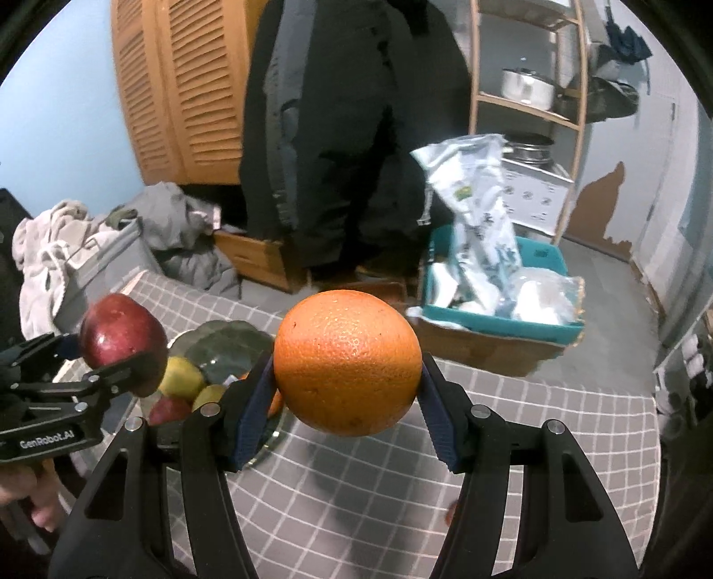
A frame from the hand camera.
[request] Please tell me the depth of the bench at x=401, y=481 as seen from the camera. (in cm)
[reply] around 26 centimeters
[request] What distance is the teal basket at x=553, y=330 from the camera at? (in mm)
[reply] around 412 millimeters
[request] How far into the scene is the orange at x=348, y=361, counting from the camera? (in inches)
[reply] around 3 inches
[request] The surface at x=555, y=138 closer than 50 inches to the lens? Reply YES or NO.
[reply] YES
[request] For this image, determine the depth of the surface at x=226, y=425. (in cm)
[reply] around 7 centimeters
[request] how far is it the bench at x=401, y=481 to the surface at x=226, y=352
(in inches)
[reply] around 13 inches
